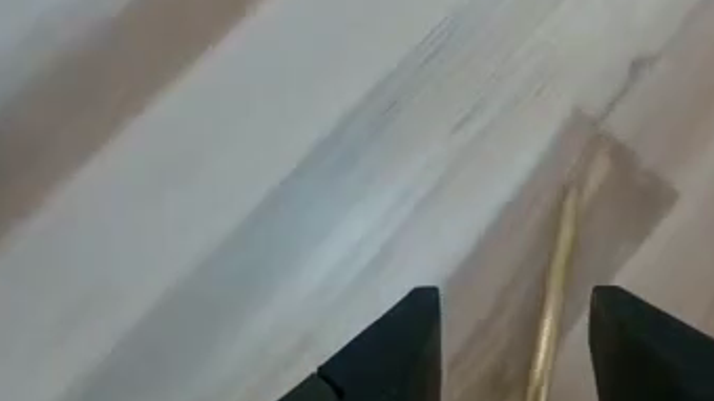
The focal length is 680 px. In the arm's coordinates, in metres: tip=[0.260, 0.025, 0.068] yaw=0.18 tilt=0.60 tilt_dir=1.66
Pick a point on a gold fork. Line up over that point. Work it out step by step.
Gold fork: at (547, 307)
Going straight down, the gripper lands at: (474, 342)
Gap right in the image ≈ 0.020 m
Gap up in the image ≈ 0.010 m
Image right, in the arm's axes = (cos(yaw), sin(yaw)) = (cos(0.18), sin(0.18)) = (0.984, 0.179)
Image up, in the arm's axes = (-sin(yaw), cos(yaw)) = (-0.179, 0.984)
Move = gap right × image right + gap up × image up = 0.020 × (0.984, 0.179) + 0.010 × (-0.179, 0.984) = (0.018, 0.013) m
Target = tip + move = (0.260, 0.025) + (0.018, 0.013) = (0.278, 0.038) m
Length of the move = √(0.018² + 0.013²) = 0.022 m
Already lined up (within 0.02 m)? 0.022 ≥ 0.02, so no
